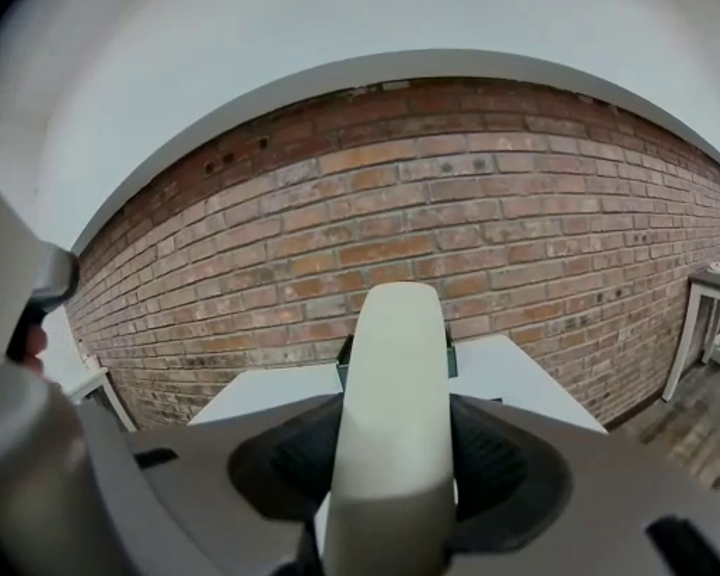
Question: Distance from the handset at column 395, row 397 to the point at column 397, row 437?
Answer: 1.7 centimetres

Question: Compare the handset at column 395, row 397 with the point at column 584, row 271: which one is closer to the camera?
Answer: The handset at column 395, row 397

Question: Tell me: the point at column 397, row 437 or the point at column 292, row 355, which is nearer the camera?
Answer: The point at column 397, row 437

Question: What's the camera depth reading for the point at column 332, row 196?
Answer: 50.6 centimetres

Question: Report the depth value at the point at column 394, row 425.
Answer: 7.5 centimetres

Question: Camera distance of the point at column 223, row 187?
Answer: 54.9 centimetres

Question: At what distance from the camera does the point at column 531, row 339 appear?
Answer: 48.1 centimetres

